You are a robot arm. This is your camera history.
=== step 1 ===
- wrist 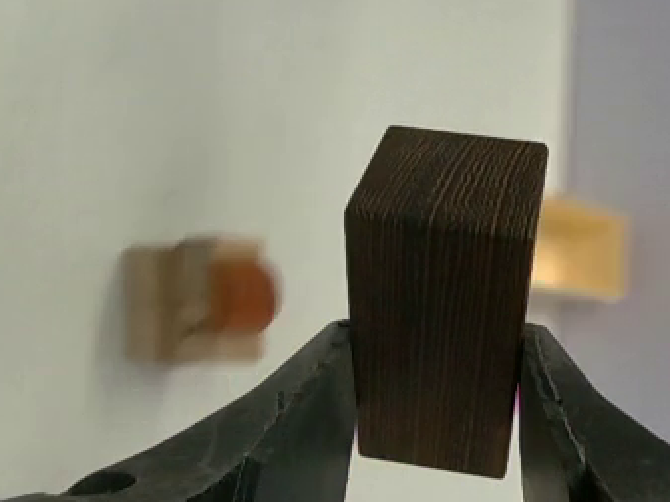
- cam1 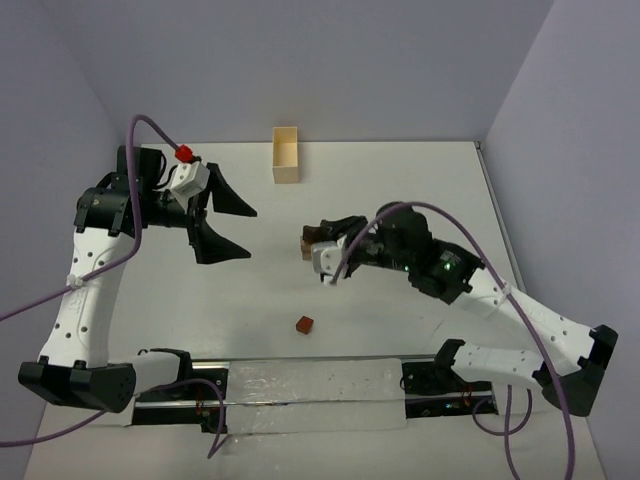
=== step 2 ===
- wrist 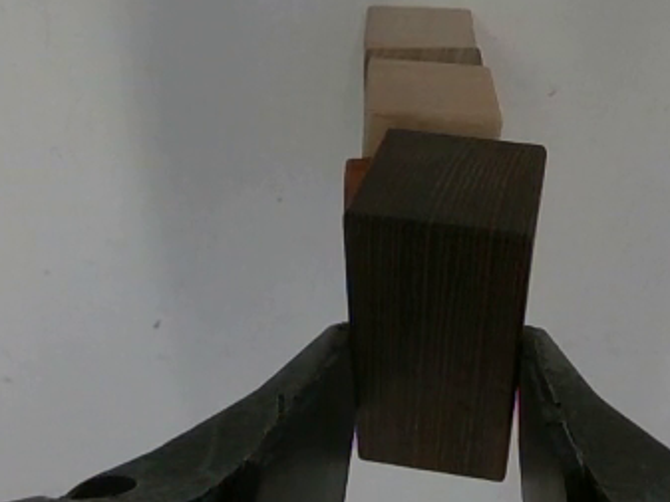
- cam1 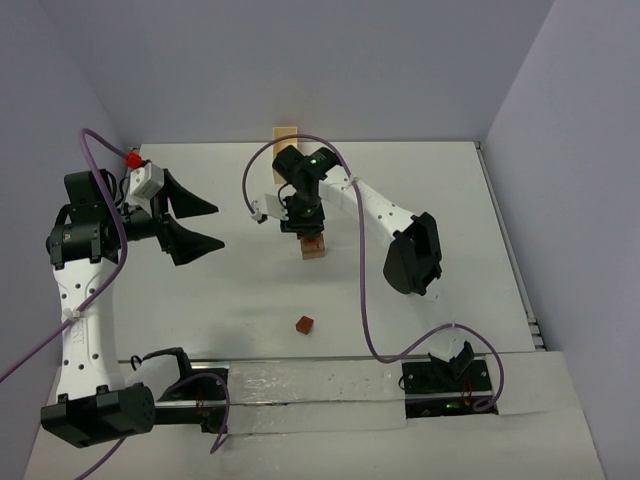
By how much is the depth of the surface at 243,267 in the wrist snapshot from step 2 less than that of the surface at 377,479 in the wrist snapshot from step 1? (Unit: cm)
25.5 centimetres

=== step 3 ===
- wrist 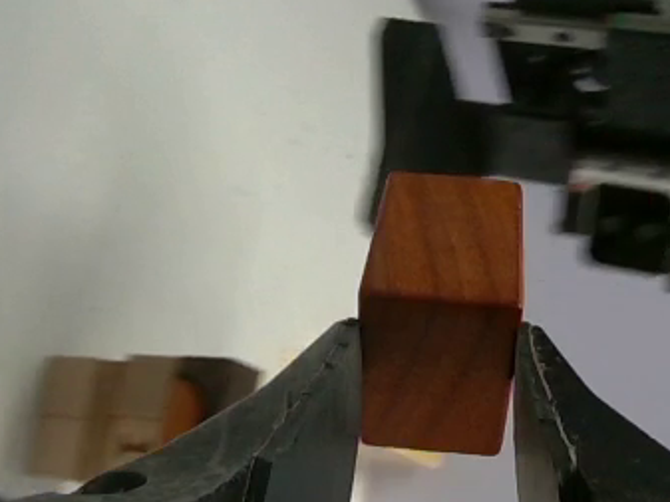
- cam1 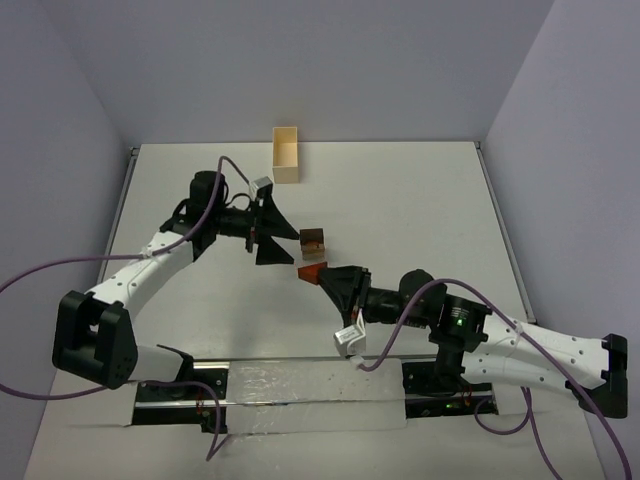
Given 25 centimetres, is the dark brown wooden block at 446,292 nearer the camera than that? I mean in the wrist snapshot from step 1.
Yes

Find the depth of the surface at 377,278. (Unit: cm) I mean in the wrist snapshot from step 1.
12.5 centimetres

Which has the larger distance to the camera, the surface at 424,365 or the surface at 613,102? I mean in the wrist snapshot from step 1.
The surface at 613,102

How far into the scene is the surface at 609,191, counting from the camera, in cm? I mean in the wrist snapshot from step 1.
70.9 centimetres

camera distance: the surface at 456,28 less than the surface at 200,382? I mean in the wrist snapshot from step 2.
Yes

